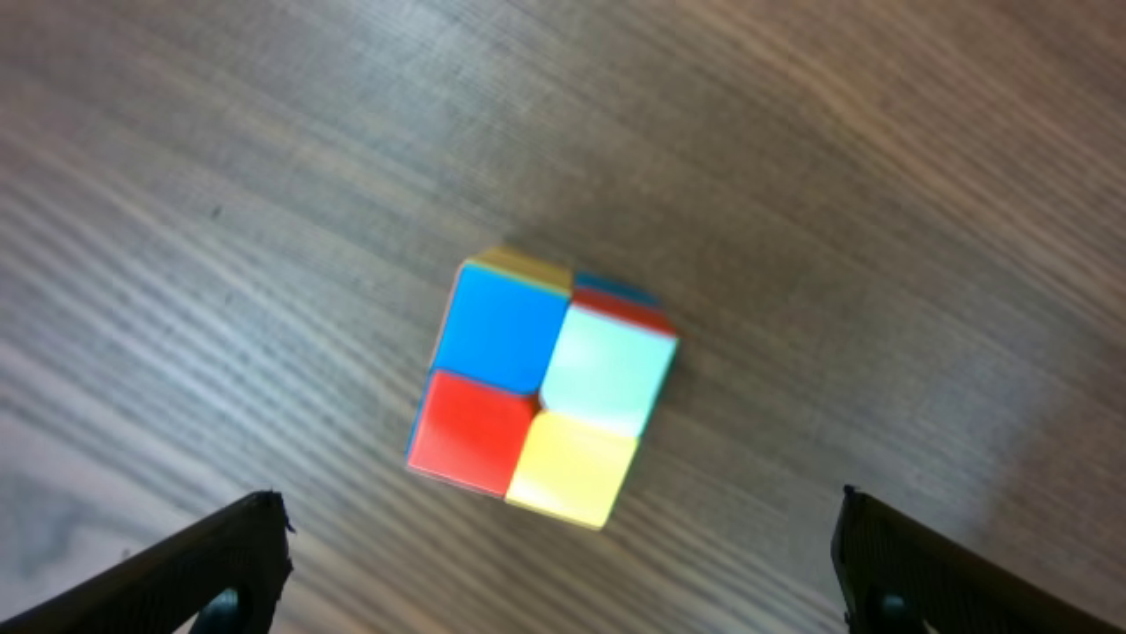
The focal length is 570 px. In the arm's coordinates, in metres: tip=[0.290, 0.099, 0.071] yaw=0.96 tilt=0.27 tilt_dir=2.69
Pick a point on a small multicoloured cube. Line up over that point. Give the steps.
Small multicoloured cube: at (556, 342)
Going straight down, the gripper lands at: (566, 441)
Offset right in the picture ≈ -0.002 m
Offset up in the picture ≈ 0.023 m
Picture right, in the arm's axes = (cos(yaw), sin(yaw)) = (cos(0.96), sin(0.96)) = (0.574, 0.819)
Picture up, in the arm's axes = (-sin(yaw), cos(yaw)) = (-0.819, 0.574)
Move = offset right × picture right + offset up × picture up = -0.002 × (0.574, 0.819) + 0.023 × (-0.819, 0.574) = (-0.020, 0.012) m
Target = tip + move = (0.290, 0.099) + (-0.020, 0.012) = (0.270, 0.111) m
Length of the move = √((-0.020)² + 0.012²) = 0.023 m
Already lined up (within 0.02 m)? 0.023 ≥ 0.02, so no
